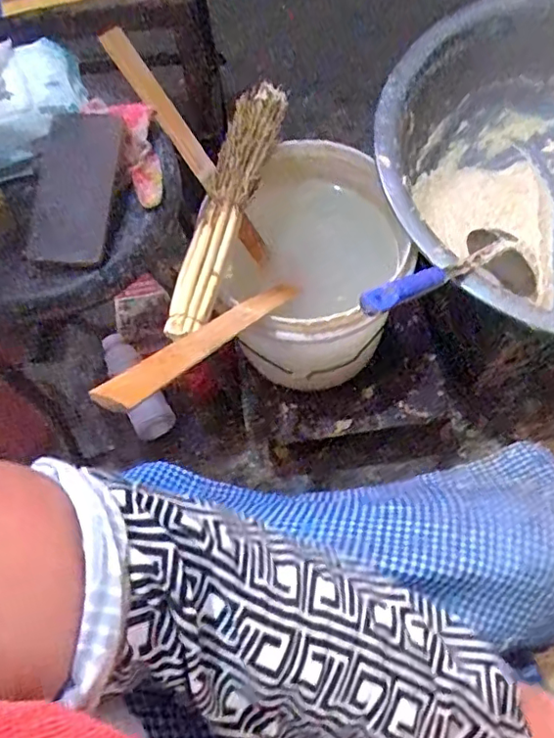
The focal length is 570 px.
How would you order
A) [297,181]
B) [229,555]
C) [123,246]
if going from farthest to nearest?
[297,181] > [123,246] > [229,555]

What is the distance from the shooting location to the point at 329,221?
0.781m

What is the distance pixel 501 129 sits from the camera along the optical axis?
84.2cm

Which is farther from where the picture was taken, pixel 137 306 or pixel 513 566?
pixel 137 306

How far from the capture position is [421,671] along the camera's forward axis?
268 mm

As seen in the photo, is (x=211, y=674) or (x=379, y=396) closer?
(x=211, y=674)

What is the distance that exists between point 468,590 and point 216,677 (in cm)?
20.7

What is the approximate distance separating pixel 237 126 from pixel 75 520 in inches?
20.66

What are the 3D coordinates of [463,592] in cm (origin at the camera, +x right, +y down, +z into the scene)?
(12.6, 15.2, 38.6)

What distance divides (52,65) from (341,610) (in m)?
0.568

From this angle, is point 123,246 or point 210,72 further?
point 210,72

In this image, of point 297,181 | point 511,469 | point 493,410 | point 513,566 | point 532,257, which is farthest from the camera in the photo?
point 493,410

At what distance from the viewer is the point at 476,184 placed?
792mm

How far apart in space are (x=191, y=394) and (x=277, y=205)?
1.011ft

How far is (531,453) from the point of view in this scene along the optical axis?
0.486 m

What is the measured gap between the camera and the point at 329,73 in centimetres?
95.1

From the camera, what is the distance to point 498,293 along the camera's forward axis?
1.930 ft

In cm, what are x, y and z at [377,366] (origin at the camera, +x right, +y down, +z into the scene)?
(14.3, -0.3, 81.5)

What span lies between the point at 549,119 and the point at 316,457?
2.026 feet

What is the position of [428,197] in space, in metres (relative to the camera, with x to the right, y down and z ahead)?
(0.204, -0.232, 0.774)

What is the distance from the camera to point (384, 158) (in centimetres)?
64.4

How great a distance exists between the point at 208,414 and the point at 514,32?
0.699 metres

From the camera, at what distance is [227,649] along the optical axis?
0.814 ft
